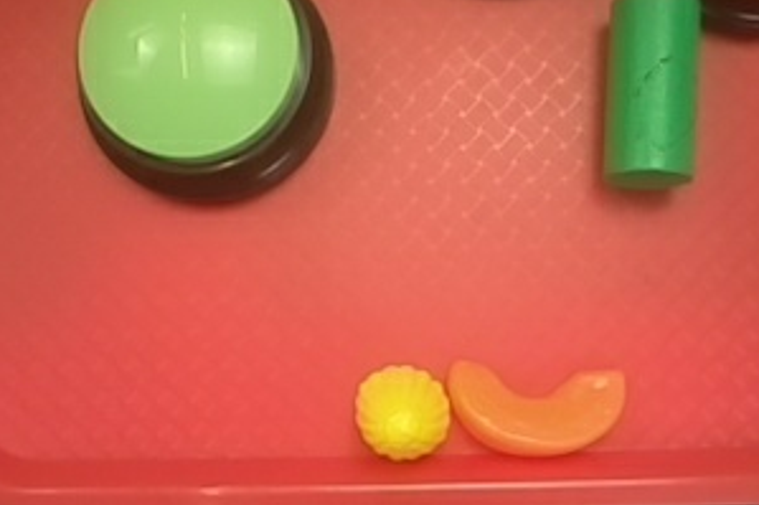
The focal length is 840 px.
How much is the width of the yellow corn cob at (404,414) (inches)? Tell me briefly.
The yellow corn cob at (404,414) is roughly 1.2 in across.
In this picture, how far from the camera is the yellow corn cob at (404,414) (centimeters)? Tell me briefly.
The yellow corn cob at (404,414) appears at a camera distance of 25.7 cm.
